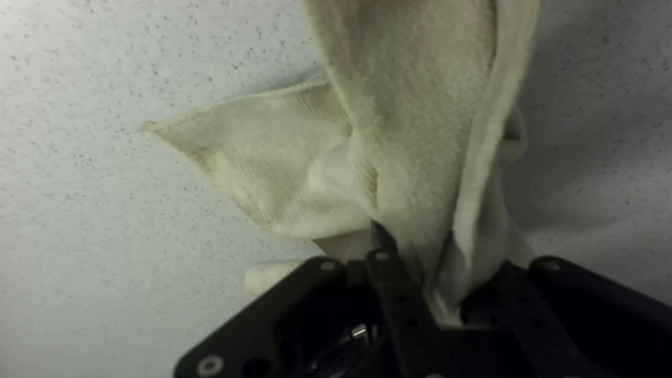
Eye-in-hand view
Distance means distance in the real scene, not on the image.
- Euclidean the spot at (x=271, y=301)–the spot at (x=299, y=144): 0.120m
- distance camera to the spot at (x=95, y=217): 0.277m
- lens-to-spot at (x=19, y=177) distance: 0.257m
- the spot at (x=271, y=301) distance from lens: 0.103m
- distance from the spot at (x=108, y=130) to the spot at (x=95, y=217): 0.081m
- the spot at (x=157, y=46) depth estimate: 0.197m
- the spot at (x=299, y=144) distance to camera: 0.210m
- the spot at (x=157, y=46) ↔ the spot at (x=276, y=91) distance: 0.064m
